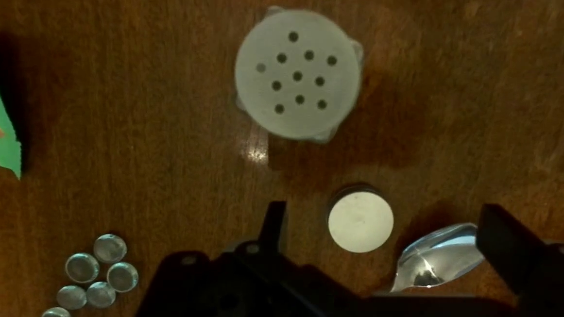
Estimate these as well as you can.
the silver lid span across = 42 mm
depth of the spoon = 226 mm
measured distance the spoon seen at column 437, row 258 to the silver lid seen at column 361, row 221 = 53 mm
